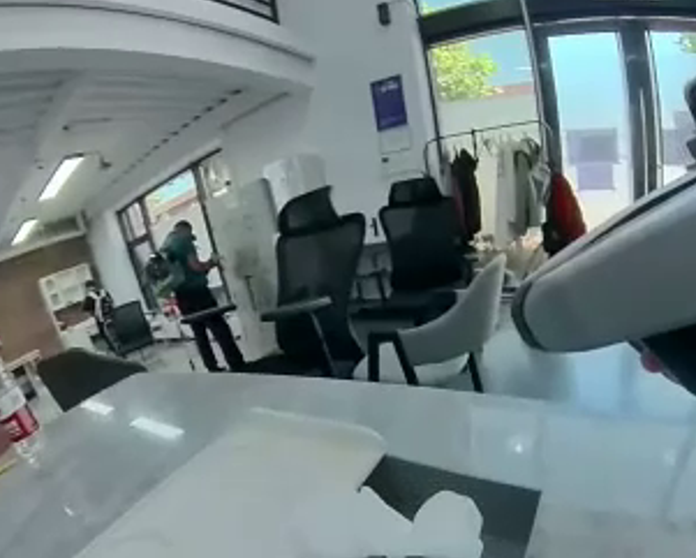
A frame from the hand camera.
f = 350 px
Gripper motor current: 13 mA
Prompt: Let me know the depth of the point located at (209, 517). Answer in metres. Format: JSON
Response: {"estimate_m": 0.18}

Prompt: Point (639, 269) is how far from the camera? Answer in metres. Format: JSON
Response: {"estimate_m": 0.07}

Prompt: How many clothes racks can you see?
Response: I can see one clothes rack.

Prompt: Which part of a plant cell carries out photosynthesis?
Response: The chloroplast

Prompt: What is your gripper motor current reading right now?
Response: 13 mA

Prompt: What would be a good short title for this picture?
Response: Bright office seen from a tabletop

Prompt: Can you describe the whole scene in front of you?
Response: I see a bright, white-walled office with a shiny pale table in the foreground and several chairs, mostly black, beyond it. A person stands near a window on the left, and clothes hang on a rack by the large glass panes on the right. A pale, rounded piece of equipment reaches in from the right edge.

